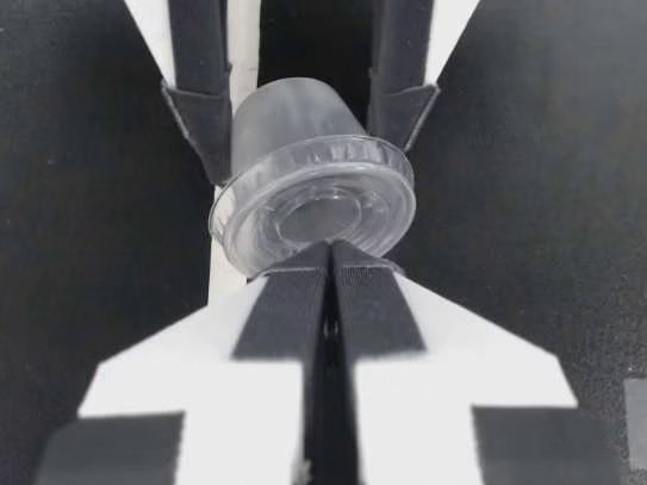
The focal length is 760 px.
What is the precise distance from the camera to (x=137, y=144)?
0.635 ft

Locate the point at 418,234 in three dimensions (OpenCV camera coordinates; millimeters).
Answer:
(24, -2, 192)

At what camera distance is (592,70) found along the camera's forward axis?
8.04 inches

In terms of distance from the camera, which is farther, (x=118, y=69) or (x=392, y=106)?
(x=118, y=69)

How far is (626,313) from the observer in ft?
0.626

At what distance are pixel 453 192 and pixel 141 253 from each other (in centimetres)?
8.0

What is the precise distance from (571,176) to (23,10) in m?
0.150

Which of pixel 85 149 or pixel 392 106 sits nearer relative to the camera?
pixel 392 106

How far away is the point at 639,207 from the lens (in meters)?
0.197

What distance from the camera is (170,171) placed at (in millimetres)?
192

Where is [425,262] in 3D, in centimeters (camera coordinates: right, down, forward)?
(2.6, 0.5, 19.1)

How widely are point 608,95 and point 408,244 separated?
6.9 cm

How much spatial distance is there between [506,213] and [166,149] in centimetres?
8.9

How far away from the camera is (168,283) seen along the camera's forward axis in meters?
0.187

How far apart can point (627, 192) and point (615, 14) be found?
5.1 cm

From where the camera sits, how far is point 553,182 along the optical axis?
19.7 cm

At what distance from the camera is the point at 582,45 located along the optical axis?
0.674ft

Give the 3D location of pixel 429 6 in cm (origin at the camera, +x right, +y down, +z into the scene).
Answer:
(1.8, -4.0, 12.8)

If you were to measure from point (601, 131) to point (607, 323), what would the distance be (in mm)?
51

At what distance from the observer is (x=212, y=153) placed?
0.159 m

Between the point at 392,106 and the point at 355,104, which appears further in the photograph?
the point at 355,104
